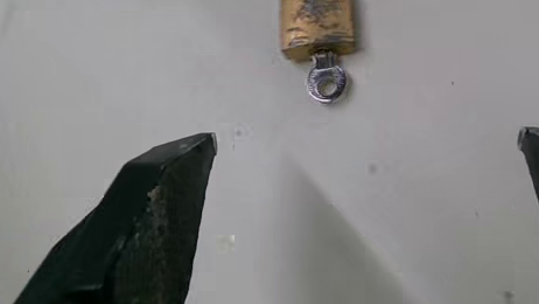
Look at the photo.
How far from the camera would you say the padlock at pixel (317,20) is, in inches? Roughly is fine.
Its depth is about 6 inches.
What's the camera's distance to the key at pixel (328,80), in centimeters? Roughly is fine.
It's about 14 centimeters away.
